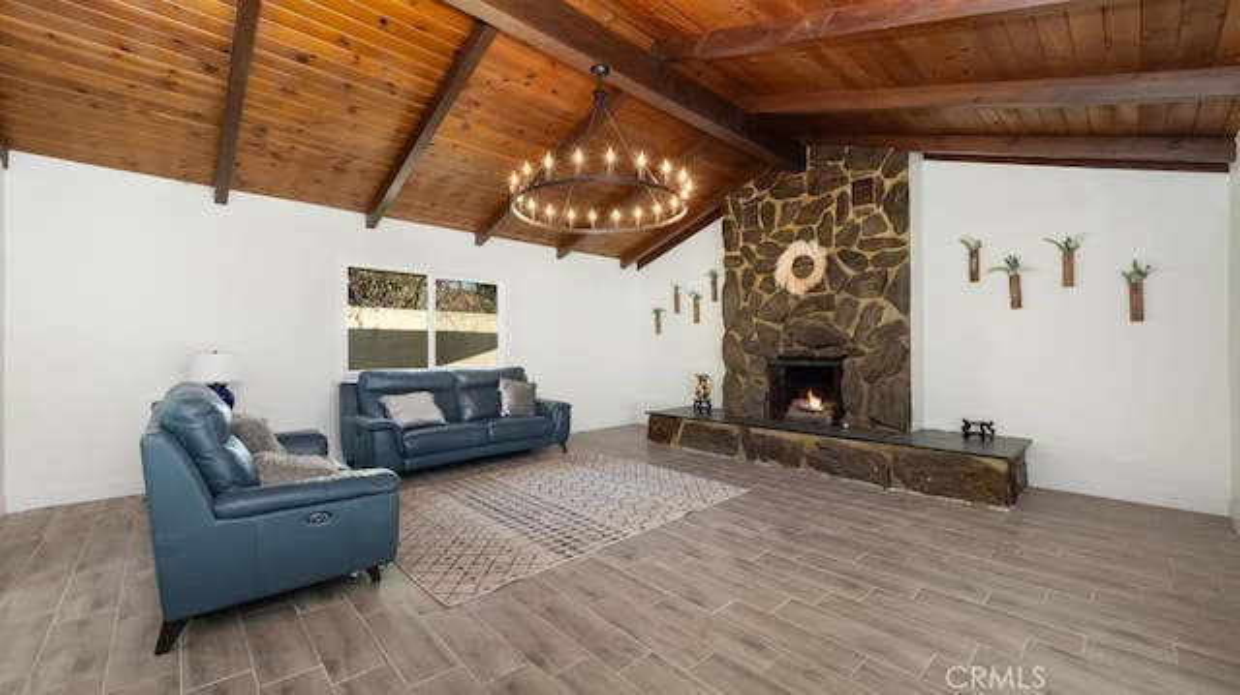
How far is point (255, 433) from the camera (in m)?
3.145
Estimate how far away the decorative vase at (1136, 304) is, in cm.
406.6
